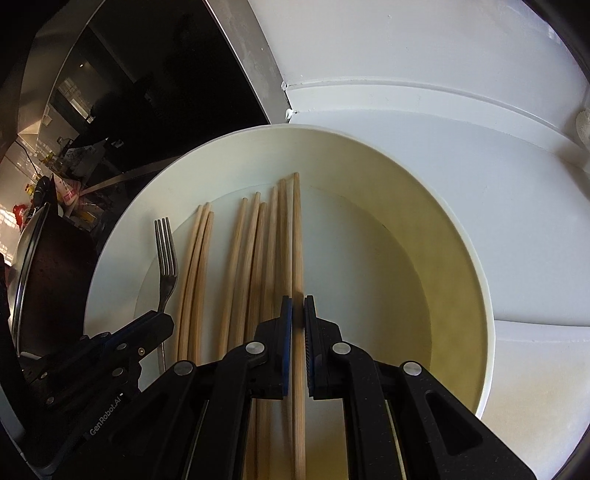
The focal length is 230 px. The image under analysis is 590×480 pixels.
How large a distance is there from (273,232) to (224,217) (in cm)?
5.7

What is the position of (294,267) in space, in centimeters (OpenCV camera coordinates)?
(-0.1, 1.0, 15.1)

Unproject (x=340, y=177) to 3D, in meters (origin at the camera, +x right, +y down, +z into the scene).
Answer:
(0.031, -0.052, 0.151)

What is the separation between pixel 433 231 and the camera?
3.93 inches

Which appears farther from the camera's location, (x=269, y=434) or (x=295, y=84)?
(x=295, y=84)

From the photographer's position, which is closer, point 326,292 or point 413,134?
point 326,292

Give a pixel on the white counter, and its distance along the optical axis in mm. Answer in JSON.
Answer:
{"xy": [479, 203], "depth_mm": 155}

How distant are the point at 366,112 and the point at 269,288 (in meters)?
0.245

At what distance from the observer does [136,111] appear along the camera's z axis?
0.713 ft

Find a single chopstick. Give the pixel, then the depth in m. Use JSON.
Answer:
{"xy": [297, 236], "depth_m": 0.161}

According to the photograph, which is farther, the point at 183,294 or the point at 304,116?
the point at 304,116

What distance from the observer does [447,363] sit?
0.292 feet

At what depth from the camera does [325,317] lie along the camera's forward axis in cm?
14.1

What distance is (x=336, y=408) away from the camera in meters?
0.115

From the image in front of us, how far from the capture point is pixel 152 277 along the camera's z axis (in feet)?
0.645

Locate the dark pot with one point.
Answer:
(41, 266)

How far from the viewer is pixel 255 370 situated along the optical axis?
70 mm

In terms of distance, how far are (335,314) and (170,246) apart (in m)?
0.134

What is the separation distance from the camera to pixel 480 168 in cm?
16.8

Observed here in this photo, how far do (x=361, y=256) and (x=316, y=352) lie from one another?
87 mm
